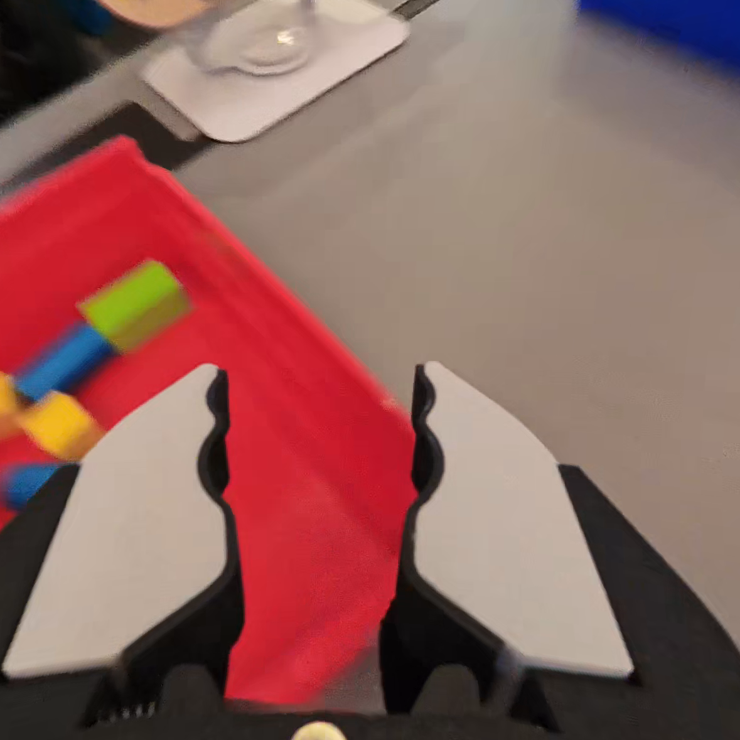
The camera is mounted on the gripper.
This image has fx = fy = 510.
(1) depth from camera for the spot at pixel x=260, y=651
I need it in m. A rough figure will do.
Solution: Close to 0.25 m.
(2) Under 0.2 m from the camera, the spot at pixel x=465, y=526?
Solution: yep
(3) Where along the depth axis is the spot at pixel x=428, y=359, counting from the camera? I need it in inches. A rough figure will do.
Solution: Somewhere near 13 in.
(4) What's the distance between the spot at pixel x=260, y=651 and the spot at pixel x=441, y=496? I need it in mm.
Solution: About 223 mm apart.
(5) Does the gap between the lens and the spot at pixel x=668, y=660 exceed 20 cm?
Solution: nope
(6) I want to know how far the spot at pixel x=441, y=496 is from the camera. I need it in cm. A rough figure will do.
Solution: Approximately 8 cm.
